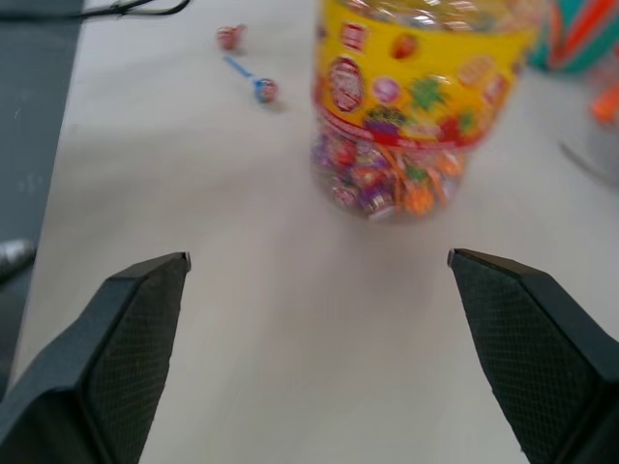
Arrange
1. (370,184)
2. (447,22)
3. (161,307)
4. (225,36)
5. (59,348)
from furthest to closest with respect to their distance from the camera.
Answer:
(225,36) > (370,184) > (447,22) > (161,307) > (59,348)

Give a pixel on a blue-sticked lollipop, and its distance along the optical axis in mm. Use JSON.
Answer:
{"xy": [263, 89], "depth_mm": 397}

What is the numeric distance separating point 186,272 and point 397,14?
0.182 metres

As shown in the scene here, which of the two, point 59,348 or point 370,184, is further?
point 370,184

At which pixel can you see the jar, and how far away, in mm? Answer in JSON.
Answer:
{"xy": [416, 107], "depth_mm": 237}

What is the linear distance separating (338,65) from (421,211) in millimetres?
139

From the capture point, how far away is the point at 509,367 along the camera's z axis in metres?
0.076

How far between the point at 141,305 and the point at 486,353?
0.073 m

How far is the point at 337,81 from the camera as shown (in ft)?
0.817

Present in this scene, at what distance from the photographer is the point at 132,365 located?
0.221 ft

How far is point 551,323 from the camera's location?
6.5 centimetres

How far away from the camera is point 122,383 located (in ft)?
0.210

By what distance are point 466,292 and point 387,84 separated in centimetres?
17.0

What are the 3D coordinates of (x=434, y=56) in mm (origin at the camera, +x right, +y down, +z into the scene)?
(72, -97, 212)

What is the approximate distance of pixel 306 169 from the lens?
352 millimetres

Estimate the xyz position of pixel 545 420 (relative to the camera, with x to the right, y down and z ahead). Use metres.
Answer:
(0.041, 0.033, 0.065)

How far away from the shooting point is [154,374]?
76 mm

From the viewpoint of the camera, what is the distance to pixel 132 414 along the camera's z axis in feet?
0.218

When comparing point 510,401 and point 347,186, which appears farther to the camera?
point 347,186

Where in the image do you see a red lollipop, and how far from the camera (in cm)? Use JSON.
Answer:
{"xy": [230, 37], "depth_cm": 45.4}
